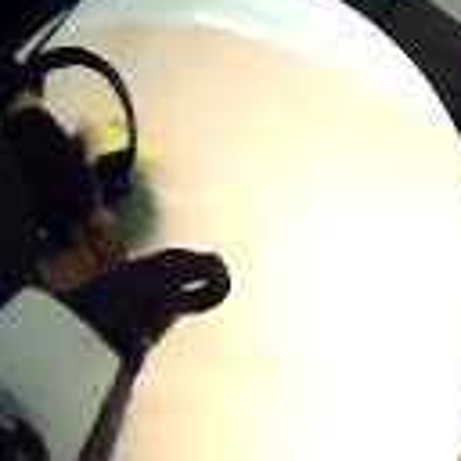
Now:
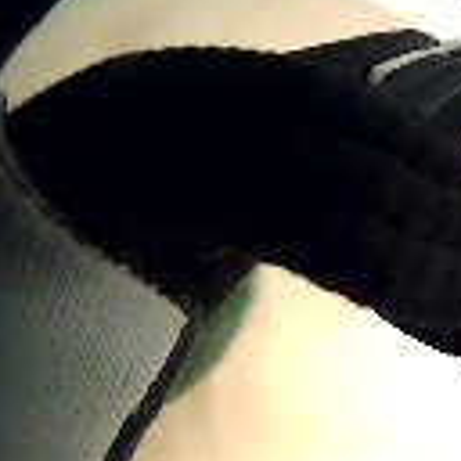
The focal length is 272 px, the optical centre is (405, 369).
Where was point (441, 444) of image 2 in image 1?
[301, 370]
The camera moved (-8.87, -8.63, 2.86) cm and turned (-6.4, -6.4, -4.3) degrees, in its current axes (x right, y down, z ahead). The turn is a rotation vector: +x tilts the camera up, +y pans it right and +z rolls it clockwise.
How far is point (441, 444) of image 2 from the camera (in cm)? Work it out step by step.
Same point in image 1: (301, 370)
Lens distortion: small
With the camera's turn undone = (301, 370) rotated by (6.4, 6.4, 4.3) degrees = (335, 334)
Shift in y = 334 − 444 = -110 px
Pixels from centre = 334 − 369 = -35 px
Depth = (focal length × move down − pixels from centre × move ahead) / shift = (272 × (-8.63) − (-35) × 2.86) / (-110) = (-2347.36 − (-100.1)) / (-110) = -2247.26 / (-110) = 20.4 cm
